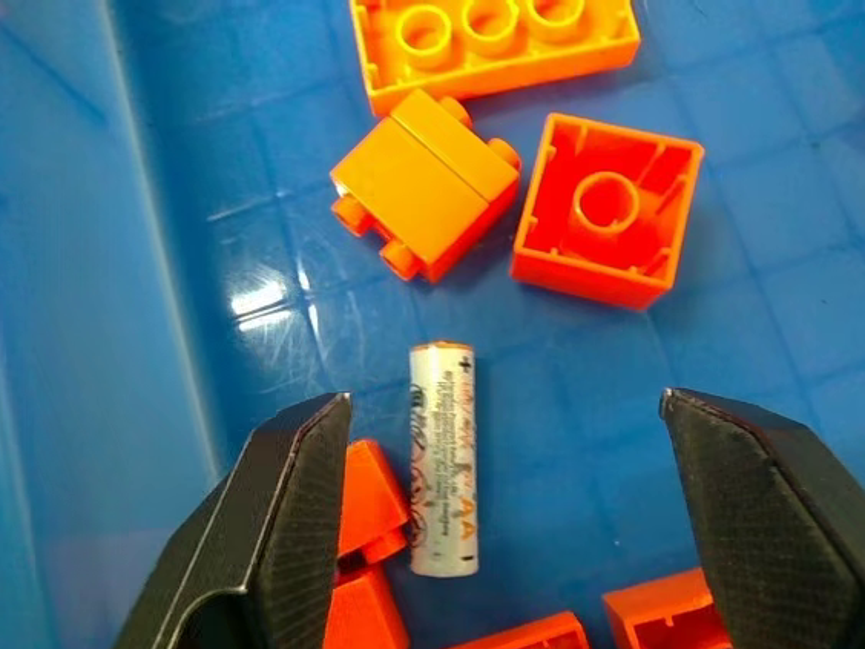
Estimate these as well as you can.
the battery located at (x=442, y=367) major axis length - 0.049 meters
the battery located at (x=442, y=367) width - 0.013 meters
